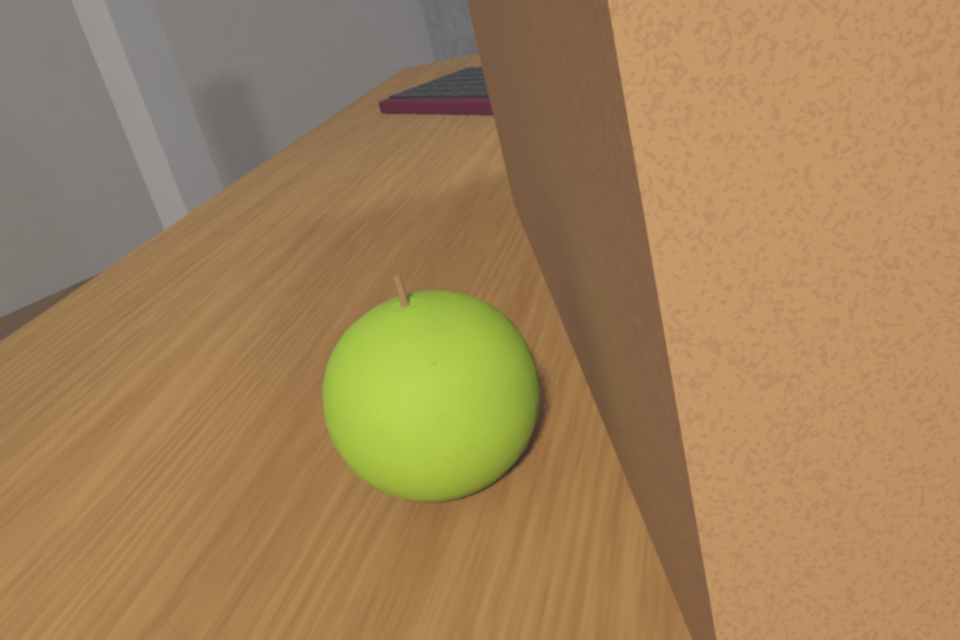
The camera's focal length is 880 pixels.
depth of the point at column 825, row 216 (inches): 5.4
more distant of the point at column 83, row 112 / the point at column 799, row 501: point at column 83, row 112
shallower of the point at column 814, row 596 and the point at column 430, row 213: point at column 814, row 596
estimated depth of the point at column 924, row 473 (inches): 6.2
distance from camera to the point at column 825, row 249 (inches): 5.5
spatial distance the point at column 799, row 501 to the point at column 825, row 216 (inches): 2.1
